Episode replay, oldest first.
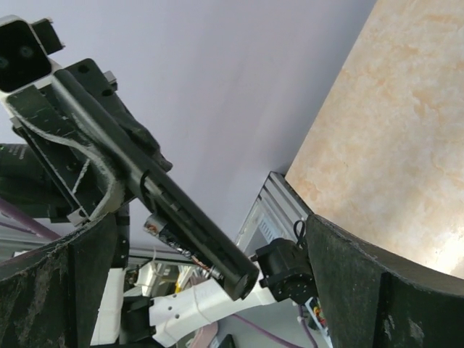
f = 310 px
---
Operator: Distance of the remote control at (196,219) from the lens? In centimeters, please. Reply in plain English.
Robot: Roughly 12.3cm.
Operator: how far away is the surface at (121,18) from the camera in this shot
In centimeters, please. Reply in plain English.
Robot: Looks like 52.3cm.
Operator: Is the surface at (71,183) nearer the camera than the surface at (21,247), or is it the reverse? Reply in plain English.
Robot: I'd say the surface at (71,183).
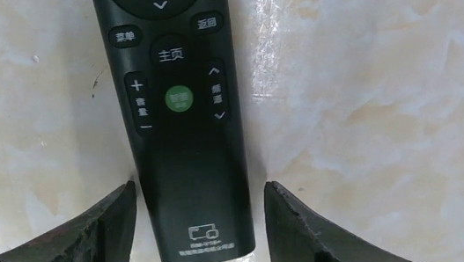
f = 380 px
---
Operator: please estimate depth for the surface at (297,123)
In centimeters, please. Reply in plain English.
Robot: 14.8cm.
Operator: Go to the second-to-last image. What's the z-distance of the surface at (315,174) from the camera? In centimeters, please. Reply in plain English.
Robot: I'd estimate 65.2cm.
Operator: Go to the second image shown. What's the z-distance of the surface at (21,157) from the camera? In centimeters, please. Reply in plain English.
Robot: The camera is 13.6cm from the surface at (21,157).
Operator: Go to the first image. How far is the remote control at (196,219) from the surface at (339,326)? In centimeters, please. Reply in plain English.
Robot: Around 6.4cm, point to point.
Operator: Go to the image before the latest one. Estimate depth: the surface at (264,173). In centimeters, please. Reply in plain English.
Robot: I'd say 79.1cm.
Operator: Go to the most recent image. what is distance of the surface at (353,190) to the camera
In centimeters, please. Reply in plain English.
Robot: About 16.6cm.
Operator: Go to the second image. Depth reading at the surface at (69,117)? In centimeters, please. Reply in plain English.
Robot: It's roughly 13.2cm from the lens.
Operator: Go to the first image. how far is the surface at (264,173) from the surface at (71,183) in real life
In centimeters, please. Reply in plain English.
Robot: 62.0cm or so.
